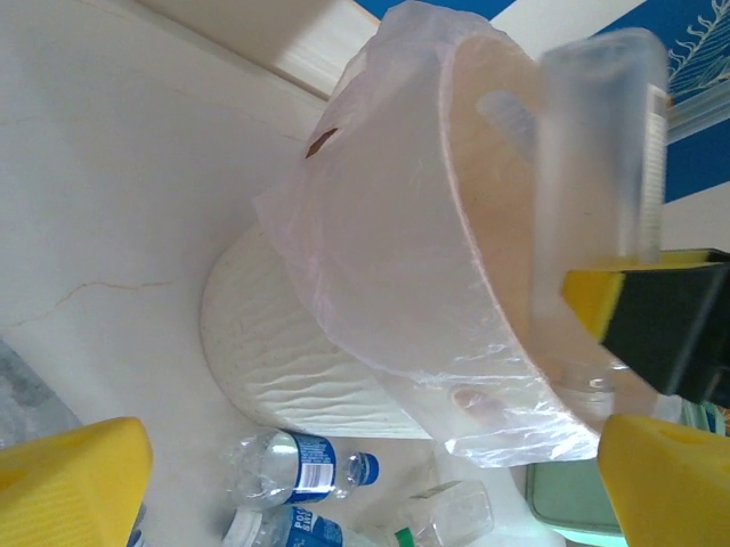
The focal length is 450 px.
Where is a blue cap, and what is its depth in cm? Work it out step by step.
Pixel: (371, 467)
Opposite edges: (368, 454), (368, 484)
Span in pixels = 484 − 454 = 30 px
Actual span ≈ 2.8 cm
Distance from the camera = focal length × actual span / span in pixels = 450 × 2.8 / 30 = 42.0 cm
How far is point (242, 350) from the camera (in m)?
0.347
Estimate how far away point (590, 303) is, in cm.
21.9
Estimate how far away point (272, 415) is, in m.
0.374
